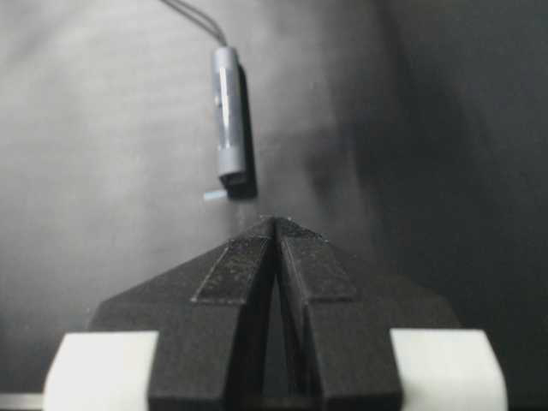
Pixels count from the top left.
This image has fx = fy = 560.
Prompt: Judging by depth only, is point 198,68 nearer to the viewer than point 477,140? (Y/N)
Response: N.

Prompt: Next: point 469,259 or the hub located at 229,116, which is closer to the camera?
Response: It looks like point 469,259 is nearer.

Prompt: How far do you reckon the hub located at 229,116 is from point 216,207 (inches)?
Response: Approximately 2.9 in.

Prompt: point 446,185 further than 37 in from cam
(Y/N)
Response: N.

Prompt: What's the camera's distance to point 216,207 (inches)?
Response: I'd estimate 16.4 in.

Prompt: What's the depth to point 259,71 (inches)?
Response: 18.8 in or so.

